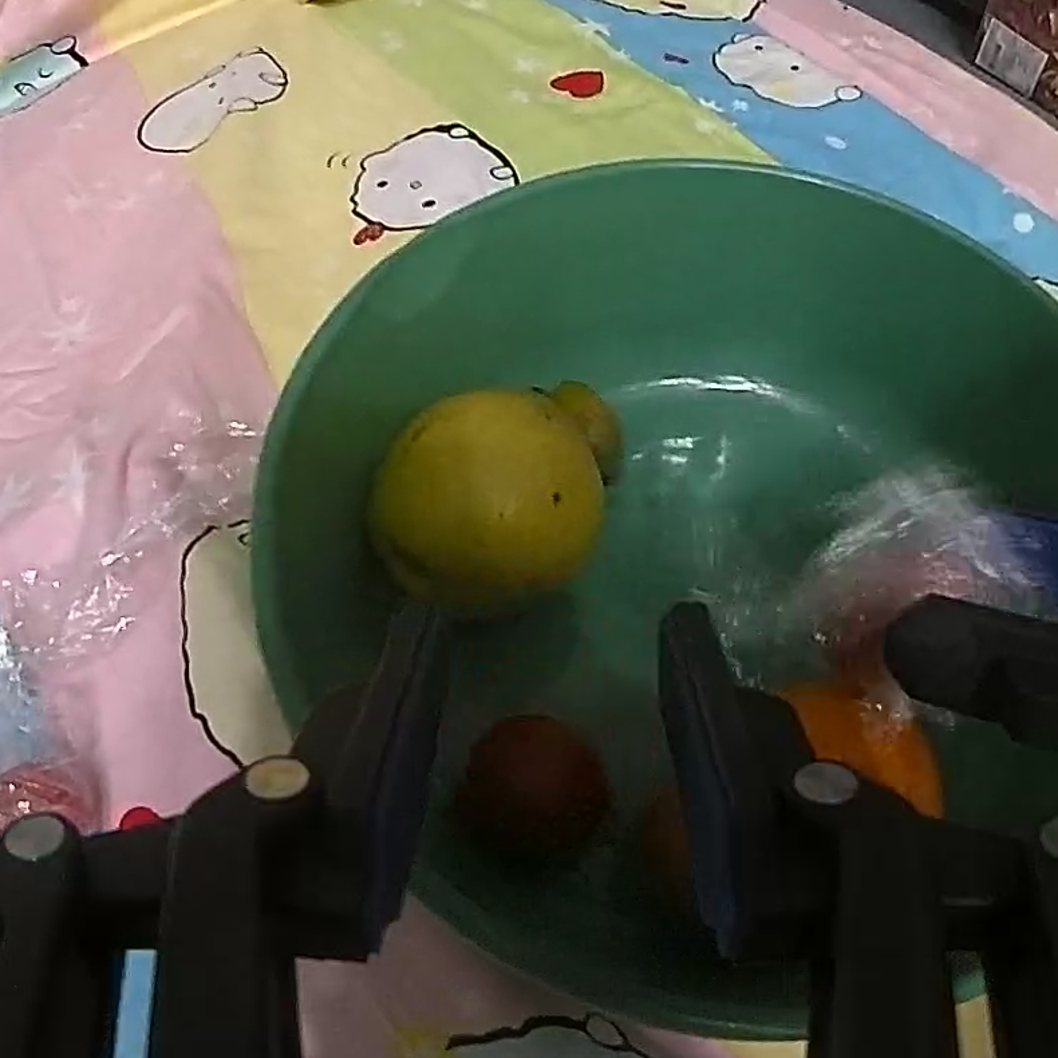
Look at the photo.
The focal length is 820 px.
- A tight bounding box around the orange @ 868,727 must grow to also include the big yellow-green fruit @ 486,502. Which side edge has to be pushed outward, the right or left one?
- left
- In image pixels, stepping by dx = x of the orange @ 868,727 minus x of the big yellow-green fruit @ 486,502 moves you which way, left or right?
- right
